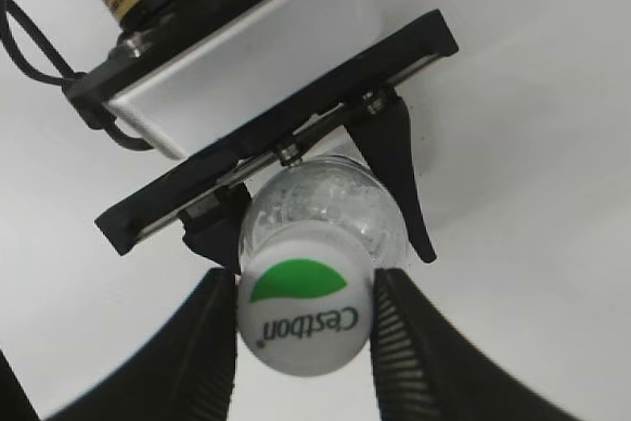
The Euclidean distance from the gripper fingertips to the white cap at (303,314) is 1.3 centimetres.
